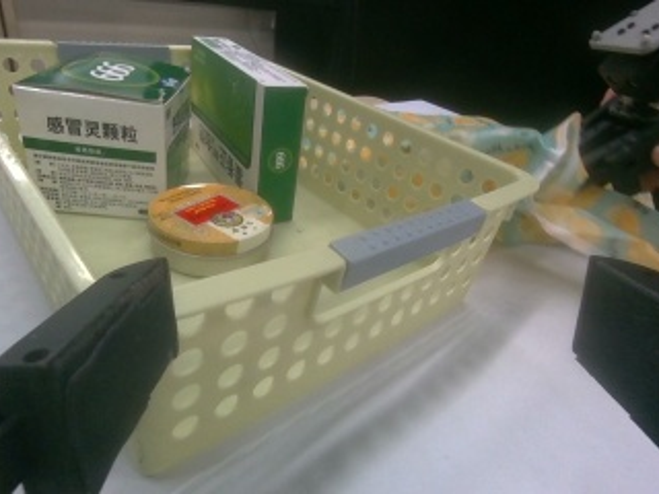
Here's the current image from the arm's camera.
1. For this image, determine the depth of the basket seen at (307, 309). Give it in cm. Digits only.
14.9
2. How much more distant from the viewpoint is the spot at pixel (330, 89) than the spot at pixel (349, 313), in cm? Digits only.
14.3
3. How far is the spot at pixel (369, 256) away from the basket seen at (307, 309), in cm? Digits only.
2.9
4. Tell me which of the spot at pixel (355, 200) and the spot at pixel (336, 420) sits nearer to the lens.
spot at pixel (336, 420)
